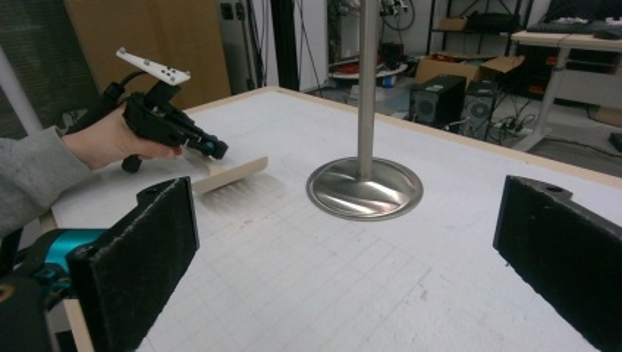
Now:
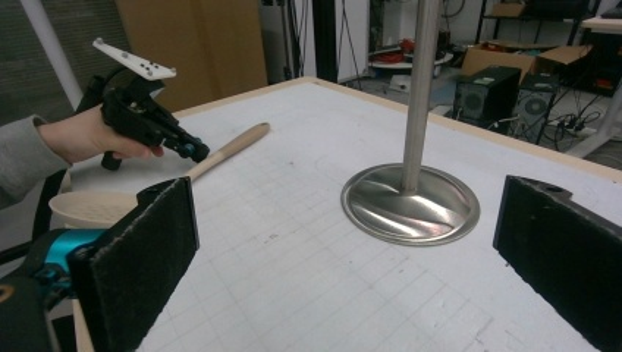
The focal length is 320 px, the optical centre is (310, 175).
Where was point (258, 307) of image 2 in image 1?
[239, 277]
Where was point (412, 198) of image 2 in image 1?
[367, 184]
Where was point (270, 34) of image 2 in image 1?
[232, 47]
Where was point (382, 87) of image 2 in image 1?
[342, 96]
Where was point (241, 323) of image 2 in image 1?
[224, 291]
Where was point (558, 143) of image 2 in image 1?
[501, 142]
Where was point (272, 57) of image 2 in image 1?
[234, 70]
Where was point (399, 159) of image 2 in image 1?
[355, 152]
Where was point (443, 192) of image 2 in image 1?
[393, 178]
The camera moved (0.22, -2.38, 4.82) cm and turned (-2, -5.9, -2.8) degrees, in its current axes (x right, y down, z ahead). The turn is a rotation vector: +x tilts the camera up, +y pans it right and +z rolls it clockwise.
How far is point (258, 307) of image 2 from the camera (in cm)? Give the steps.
In image 1: (239, 277)
Lens distortion: small
Without the rotation = (239, 277) rotated by (2, 5.9, 2.8) degrees = (269, 260)
Disparity in y = 260 − 307 = -47 px
Pixels from centre = 260 − 175 = 85 px
Depth = (focal length × move down − pixels from centre × move ahead) / disparity = (320 × (-2.38) − 85 × 4.82) / (-47) = (-761.6 − 409.7) / (-47) = -1171.3 / (-47) = 24.9 cm
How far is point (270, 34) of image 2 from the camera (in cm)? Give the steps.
In image 1: (232, 47)
Lens distortion: small
Without the rotation = (232, 47) rotated by (2, 5.9, 2.8) degrees = (272, 34)
Disparity in x = 272 − 270 = 2 px, too small to triangulate
Depth by eye ≈ 249.4 cm
